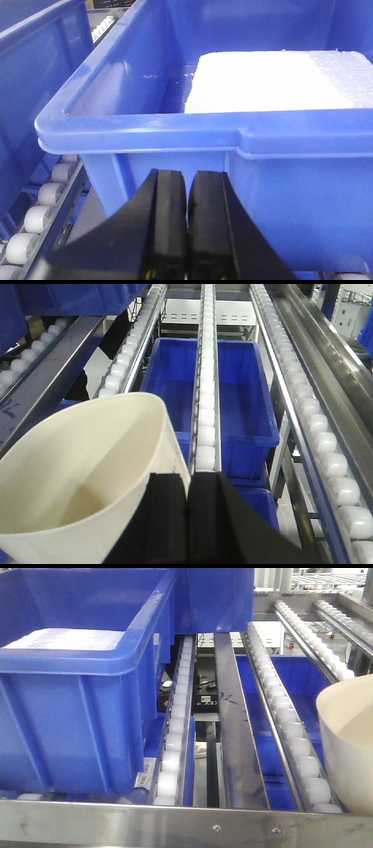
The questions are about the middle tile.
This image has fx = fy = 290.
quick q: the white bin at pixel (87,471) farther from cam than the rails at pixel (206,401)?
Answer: no
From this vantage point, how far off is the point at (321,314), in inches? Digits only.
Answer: 25.7
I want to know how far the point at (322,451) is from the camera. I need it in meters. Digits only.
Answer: 0.358
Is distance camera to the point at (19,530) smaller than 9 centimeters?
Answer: no
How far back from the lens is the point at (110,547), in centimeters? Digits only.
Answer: 16.5
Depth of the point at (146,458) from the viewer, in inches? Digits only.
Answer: 10.4
